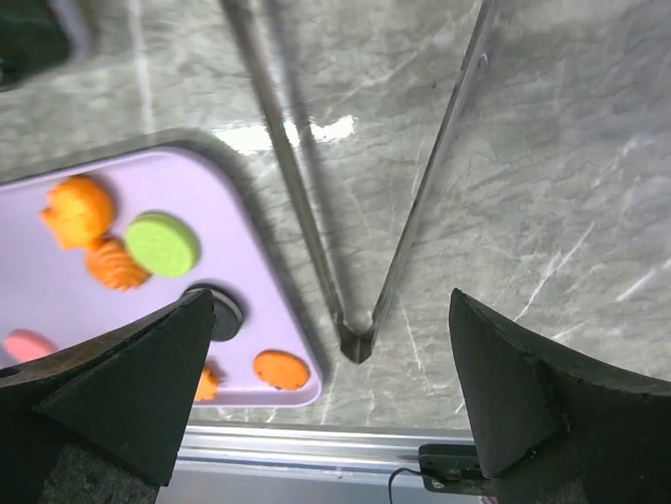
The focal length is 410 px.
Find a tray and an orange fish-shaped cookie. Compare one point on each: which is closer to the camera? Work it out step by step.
Tray: pixel (49, 296), depth ≈ 31.5 cm
Orange fish-shaped cookie: pixel (78, 217), depth ≈ 23.7 cm
Depths: 23.7 < 31.5
Closer to the camera: orange fish-shaped cookie
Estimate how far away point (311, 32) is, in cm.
17.5
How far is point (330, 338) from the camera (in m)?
0.293
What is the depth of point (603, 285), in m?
0.227
